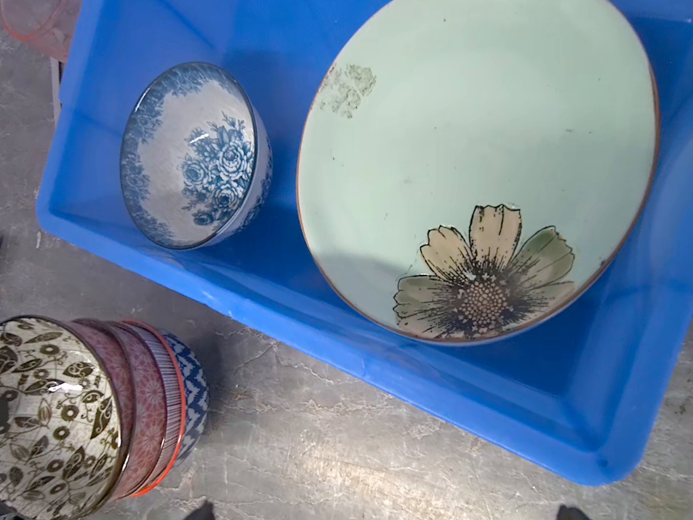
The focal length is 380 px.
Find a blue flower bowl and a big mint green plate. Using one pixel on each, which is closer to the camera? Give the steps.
Blue flower bowl: pixel (195, 141), depth ≈ 29.6 cm
Big mint green plate: pixel (478, 146), depth ≈ 22.3 cm
Compare the depths: 22.3 < 29.6
Closer: big mint green plate
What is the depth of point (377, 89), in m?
0.244
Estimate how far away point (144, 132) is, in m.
0.276
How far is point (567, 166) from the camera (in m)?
0.204
